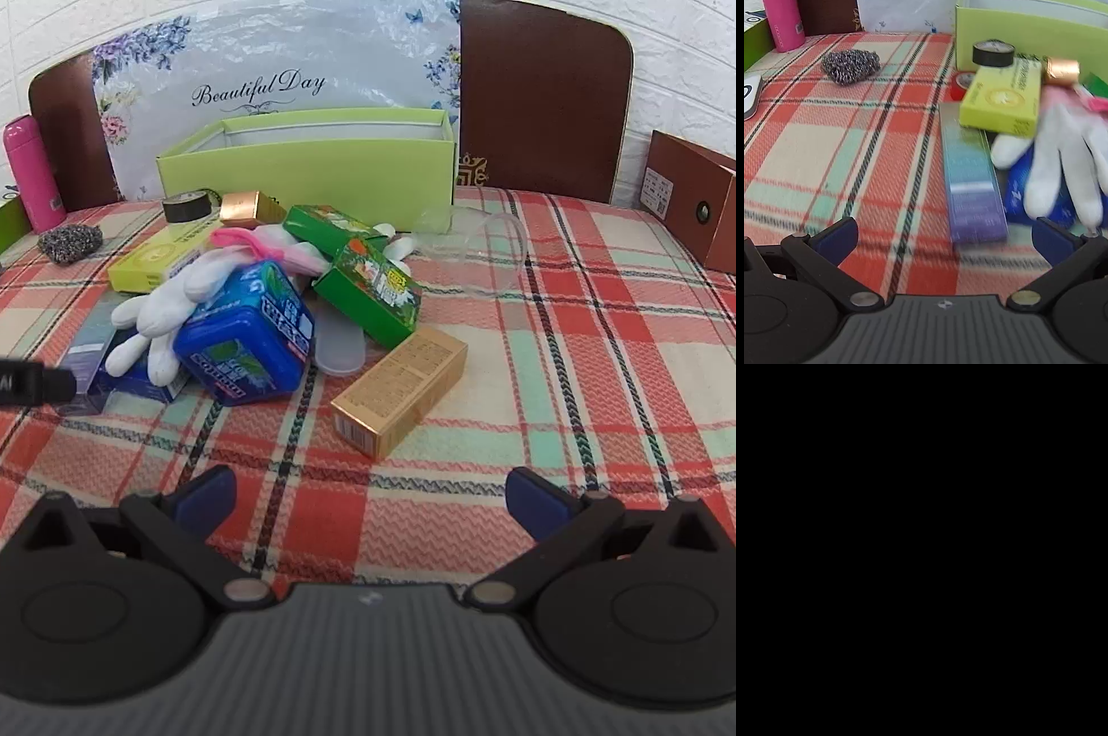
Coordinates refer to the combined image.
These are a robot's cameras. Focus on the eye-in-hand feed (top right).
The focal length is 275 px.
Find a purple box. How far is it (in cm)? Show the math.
Position in the image: (972, 183)
Edges: (944, 175), (994, 170)
Apparent size = sqrt((994 - 944)^2 + (175 - 170)^2) = 50 px
Physical size: about 3.8 cm
Distance = focal length * physical size / apparent size = 275 * 3.8 / 50 = 20.9 cm
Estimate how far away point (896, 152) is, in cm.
25.1
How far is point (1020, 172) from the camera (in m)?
0.209
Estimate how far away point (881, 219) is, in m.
0.203
